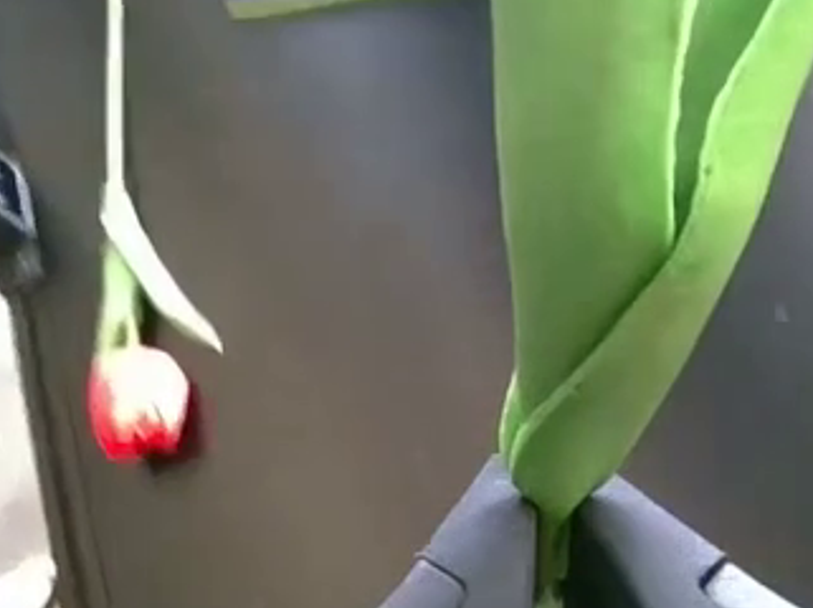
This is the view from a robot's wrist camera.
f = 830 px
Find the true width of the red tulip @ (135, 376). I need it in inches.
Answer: 1.5 inches
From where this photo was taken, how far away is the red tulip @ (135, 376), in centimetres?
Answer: 33.7 centimetres
